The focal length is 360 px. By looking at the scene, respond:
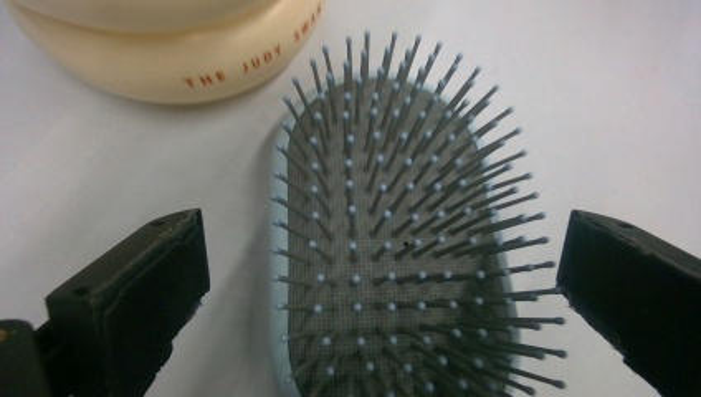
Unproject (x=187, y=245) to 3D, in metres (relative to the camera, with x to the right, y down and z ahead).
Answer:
(-0.034, 0.010, 0.075)

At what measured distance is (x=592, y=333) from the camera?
0.397 feet

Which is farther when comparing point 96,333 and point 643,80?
point 643,80

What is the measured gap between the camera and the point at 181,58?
0.328ft

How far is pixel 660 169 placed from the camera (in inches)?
5.77

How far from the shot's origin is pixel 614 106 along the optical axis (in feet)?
0.504

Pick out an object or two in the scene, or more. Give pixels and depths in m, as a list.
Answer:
- cream holder [166, 50]: 0.097 m
- brush [397, 248]: 0.096 m

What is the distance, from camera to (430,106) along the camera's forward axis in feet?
0.327

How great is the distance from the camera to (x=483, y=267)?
0.319 ft

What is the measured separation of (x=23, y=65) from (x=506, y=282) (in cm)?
17.6

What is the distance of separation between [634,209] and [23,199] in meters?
0.216

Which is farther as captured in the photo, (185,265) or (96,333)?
(185,265)

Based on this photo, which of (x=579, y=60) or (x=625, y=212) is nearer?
(x=625, y=212)

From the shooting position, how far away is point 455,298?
9.4 cm

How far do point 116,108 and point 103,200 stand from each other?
3.4 centimetres

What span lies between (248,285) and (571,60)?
165 millimetres

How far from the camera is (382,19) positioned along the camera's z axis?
15.3 centimetres

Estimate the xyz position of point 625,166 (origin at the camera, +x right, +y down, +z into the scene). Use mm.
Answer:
(113, -13, 145)
